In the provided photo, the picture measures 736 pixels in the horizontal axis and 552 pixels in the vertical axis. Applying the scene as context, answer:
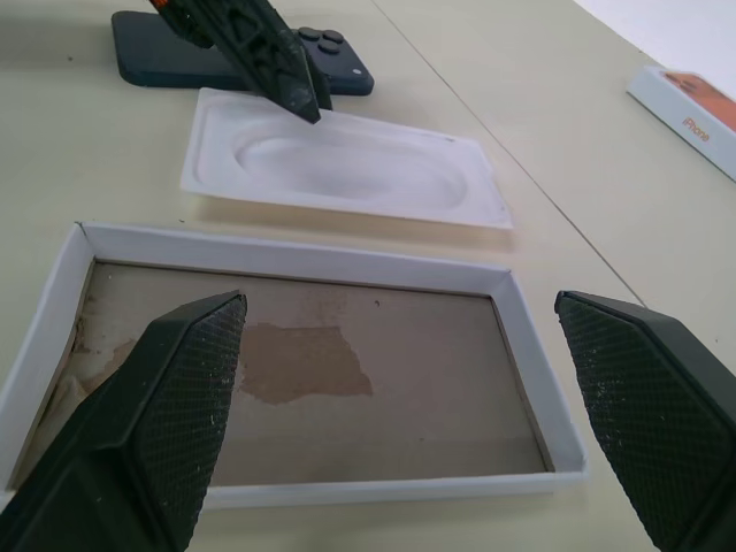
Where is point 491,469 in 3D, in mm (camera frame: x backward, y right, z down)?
(-171, 49, 74)

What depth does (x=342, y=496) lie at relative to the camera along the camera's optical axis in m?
0.145

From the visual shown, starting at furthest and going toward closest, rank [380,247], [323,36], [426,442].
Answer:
[323,36] → [380,247] → [426,442]

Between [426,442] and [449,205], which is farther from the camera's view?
[449,205]

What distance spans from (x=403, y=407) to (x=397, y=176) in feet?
0.473

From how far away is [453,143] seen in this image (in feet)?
1.003

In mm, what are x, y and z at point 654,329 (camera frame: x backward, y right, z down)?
(-72, 47, 9)

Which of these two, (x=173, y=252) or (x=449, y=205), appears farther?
(x=449, y=205)

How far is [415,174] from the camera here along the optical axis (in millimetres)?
276

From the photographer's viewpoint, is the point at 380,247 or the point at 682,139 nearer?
the point at 380,247

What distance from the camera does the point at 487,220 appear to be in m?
0.258

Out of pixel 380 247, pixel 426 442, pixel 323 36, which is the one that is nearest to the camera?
pixel 426 442

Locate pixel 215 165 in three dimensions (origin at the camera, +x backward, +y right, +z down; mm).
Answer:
(-224, -73, -55)

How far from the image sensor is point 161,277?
187 millimetres

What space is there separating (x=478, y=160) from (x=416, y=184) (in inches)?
2.29

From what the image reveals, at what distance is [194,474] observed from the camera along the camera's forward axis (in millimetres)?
71

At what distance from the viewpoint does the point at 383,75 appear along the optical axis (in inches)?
14.36

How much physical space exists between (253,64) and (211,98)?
0.046 metres

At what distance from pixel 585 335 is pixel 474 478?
0.089 meters

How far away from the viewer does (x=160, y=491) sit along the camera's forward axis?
6.1 centimetres

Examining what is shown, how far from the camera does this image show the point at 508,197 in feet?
0.973

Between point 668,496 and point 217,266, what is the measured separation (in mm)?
170

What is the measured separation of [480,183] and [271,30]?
148 millimetres
